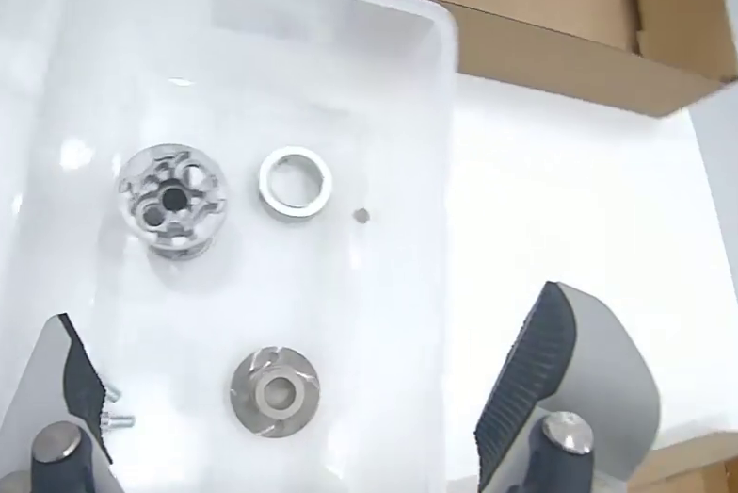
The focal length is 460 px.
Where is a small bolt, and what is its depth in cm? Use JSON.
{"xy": [117, 420], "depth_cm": 25.5}
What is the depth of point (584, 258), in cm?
35.5
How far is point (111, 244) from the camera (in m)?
0.273
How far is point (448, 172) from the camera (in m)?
0.231
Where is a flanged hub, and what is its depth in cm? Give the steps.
Pixel: (277, 395)
Edges: (274, 347), (274, 438)
Size in pixels = 438 - 347 = 91 px
Physical size ≈ 5.4 cm
Depth = focal length · physical size / size in pixels = 460 · 5.4 / 91 = 27.3 cm
